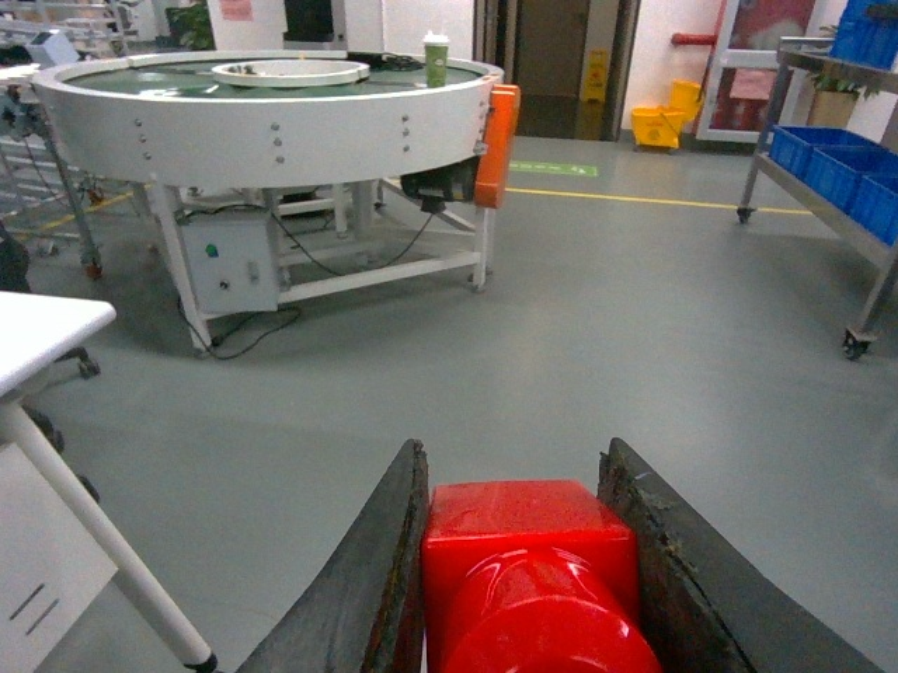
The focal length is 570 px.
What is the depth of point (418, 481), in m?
0.090
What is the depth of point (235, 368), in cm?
192.8
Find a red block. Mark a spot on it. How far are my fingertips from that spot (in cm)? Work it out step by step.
Where the fingertips would meet: pixel (506, 479), depth ≈ 10.1 cm
Red block: pixel (528, 560), depth ≈ 7.6 cm
Ahead = object depth − fingertip depth = 7.6 − 10.1 = -2.5 cm
Right of the fingertips ≈ 0.1 cm
Down from the fingertips ≈ 0.5 cm
Straight-line distance = √(ahead² + right² + down²) = √((-2.5)² + 0.1² + 0.5²) = 2.6 cm
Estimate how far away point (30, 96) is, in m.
2.176
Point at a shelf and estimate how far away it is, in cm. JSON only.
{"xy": [845, 223], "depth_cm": 213.5}
